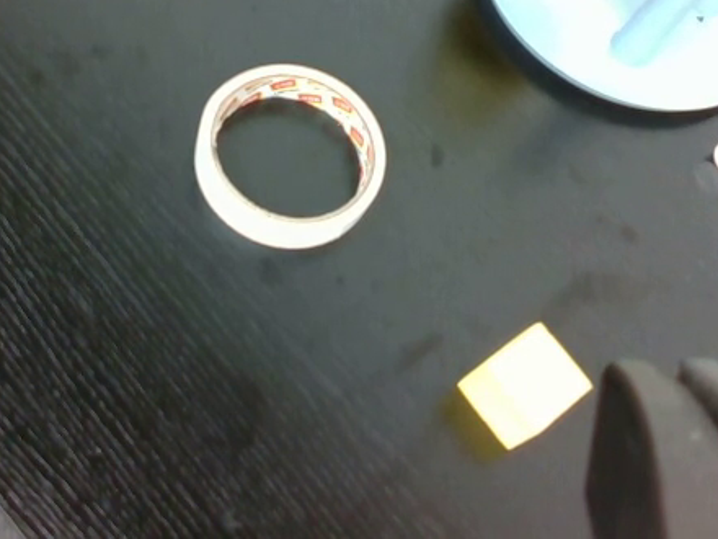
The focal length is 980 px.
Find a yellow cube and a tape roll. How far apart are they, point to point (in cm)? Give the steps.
Yellow cube: at (531, 383), depth ≈ 42.5 cm
Tape roll: at (296, 82), depth ≈ 50.7 cm
Difference in the image plane ≈ 16.8 cm
Depth difference = 50.7 − 42.5 = 8.2 cm
Straight-line distance = √(difference in the image plane² + depth difference²) = √(16.8² + 8.2²) = 18.7 cm
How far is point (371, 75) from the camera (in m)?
0.528
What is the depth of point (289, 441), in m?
0.425
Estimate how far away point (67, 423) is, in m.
0.410
